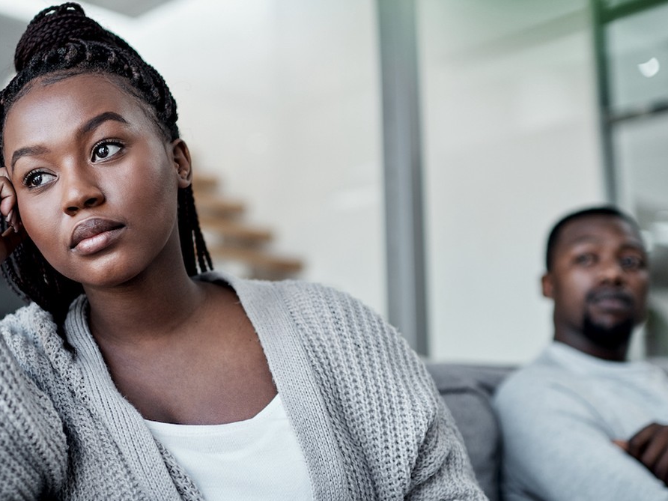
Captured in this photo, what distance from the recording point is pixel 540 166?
3.62 metres

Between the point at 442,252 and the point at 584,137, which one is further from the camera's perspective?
the point at 584,137

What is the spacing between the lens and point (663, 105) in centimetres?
388

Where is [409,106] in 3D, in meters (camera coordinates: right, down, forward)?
(0.25, -0.48, 2.62)

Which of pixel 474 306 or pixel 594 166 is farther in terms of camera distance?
pixel 594 166

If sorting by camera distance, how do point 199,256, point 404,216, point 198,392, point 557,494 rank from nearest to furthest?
point 198,392 < point 199,256 < point 557,494 < point 404,216

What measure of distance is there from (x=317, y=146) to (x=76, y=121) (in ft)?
11.1

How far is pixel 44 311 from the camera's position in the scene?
0.95 m

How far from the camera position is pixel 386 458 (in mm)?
909

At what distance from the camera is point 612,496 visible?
1275mm

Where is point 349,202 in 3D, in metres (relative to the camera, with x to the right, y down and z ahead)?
(0.08, -0.24, 3.94)

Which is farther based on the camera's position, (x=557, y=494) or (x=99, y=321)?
(x=557, y=494)

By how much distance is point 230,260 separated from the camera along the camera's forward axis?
193 inches

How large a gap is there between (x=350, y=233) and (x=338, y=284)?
29 cm

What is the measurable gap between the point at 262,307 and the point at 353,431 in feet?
0.64

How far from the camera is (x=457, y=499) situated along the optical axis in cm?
94

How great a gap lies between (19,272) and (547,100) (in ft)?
10.2

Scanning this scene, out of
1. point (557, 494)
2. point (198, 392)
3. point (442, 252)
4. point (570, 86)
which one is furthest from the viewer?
point (570, 86)

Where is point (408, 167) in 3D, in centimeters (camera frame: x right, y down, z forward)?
(24, -27, 259)

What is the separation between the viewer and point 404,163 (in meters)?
2.60

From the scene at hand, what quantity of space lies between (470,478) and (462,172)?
243 cm

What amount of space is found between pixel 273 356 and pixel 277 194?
13.0 feet

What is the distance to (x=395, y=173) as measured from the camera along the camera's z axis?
262 cm
